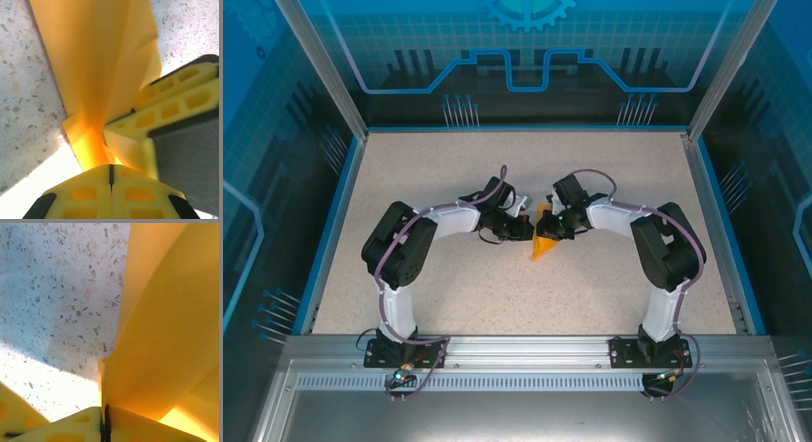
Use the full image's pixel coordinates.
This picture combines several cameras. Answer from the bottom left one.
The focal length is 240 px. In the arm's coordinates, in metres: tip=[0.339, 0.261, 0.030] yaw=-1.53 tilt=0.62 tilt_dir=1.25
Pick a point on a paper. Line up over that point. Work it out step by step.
Paper: at (192, 304)
Going straight down, the gripper lands at: (122, 402)
Gap right in the picture ≈ 0.025 m
Gap up in the picture ≈ 0.044 m
Picture right, in the arm's axes = (cos(yaw), sin(yaw)) = (cos(-1.53), sin(-1.53)) = (0.041, -0.999)
Picture up, in the arm's axes = (-sin(yaw), cos(yaw)) = (0.999, 0.041)
Move = gap right * picture right + gap up * picture up = 0.025 * (0.041, -0.999) + 0.044 * (0.999, 0.041) = (0.045, -0.023) m
New position = tip + move = (0.339, 0.261) + (0.045, -0.023) = (0.384, 0.238) m
Length of the move = sqrt(0.045^2 + (-0.023)^2) = 0.051 m
Lined up before the move (within 0.02 m)? 0.051 >= 0.02, so no
